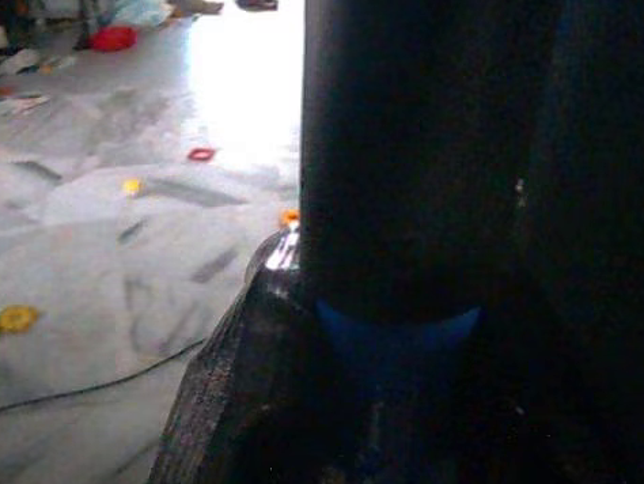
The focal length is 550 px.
The spot at pixel (434, 316) sits 63 mm from the camera.
From the viewpoint of this photo, the spot at pixel (257, 344) is 63 mm away.
The camera is separated from the spot at pixel (268, 278) by 69 mm.
